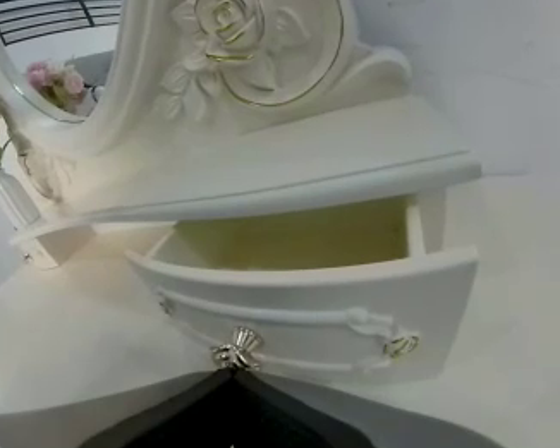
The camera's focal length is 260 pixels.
closest to lens, pixel (83, 33) or pixel (380, 38): Pixel (380, 38)
pixel (129, 299) camera depth: 23.0 cm
estimated 3D distance, pixel (244, 47) to pixel (23, 175): 54.2 cm
Distance (pixel (129, 299), pixel (83, 33)): 484.4 cm
distance between pixel (55, 270) and pixel (33, 203): 16.1 cm
distance camera to pixel (33, 203): 38.7 cm
range to pixel (23, 175): 38.2 cm
pixel (55, 270) vs pixel (244, 47) farther: Pixel (55, 270)
